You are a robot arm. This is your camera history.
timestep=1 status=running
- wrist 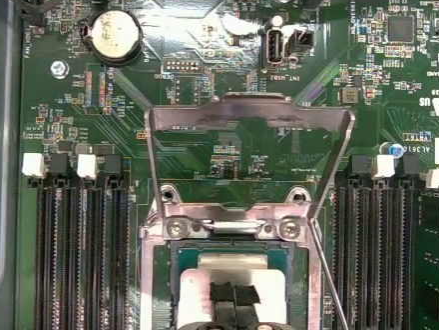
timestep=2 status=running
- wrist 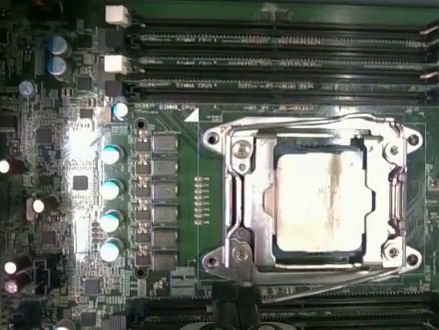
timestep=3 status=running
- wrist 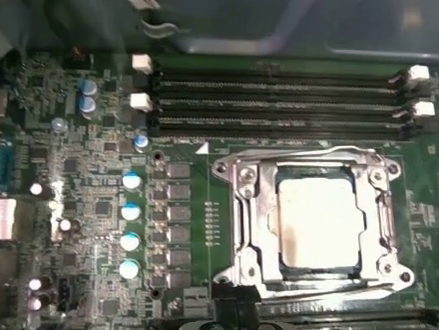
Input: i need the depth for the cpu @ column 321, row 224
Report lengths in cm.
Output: 20.0
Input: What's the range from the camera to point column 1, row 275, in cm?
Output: 16.8
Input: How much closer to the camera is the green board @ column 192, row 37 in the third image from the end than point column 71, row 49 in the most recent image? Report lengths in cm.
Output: 2.7
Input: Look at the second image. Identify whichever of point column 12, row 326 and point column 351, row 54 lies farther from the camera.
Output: point column 351, row 54
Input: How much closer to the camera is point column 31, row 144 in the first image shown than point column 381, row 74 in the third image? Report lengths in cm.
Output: 6.3
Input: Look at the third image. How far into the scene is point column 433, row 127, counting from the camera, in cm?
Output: 20.8
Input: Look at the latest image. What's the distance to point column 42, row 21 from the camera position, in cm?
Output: 17.7
